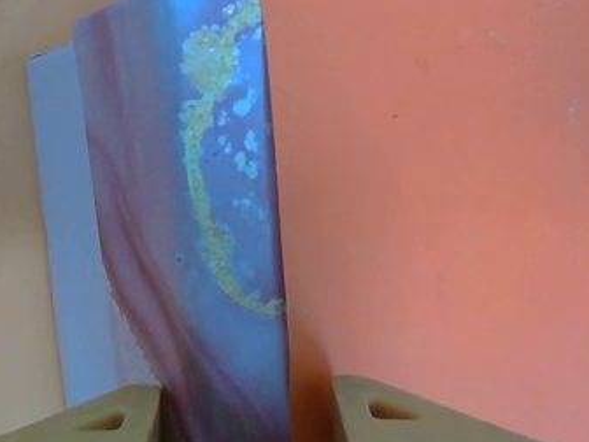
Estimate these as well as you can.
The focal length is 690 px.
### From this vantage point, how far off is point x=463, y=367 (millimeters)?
112 mm

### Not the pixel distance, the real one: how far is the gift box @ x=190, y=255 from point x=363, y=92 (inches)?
1.3 in

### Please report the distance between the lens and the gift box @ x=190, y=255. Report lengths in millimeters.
79 mm

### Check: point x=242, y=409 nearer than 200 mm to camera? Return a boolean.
True

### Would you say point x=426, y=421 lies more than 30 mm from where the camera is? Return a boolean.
True

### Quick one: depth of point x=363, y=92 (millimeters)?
92 mm

